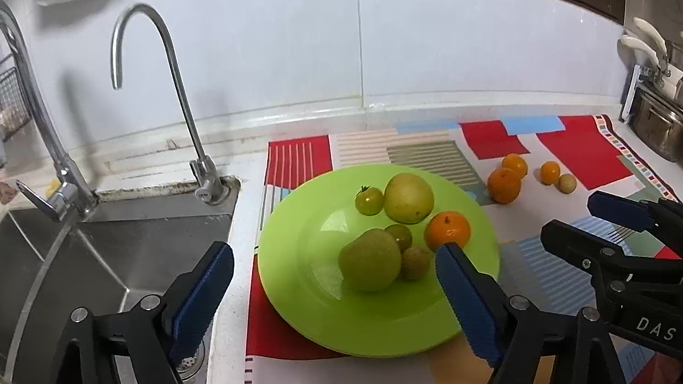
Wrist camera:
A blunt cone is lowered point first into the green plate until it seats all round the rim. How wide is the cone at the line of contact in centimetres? 20.2
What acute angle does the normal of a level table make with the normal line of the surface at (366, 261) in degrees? 38
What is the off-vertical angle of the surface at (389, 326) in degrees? 70
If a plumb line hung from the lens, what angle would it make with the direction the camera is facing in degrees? 48
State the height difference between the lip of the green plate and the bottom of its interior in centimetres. 1.6
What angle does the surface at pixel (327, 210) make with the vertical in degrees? 77
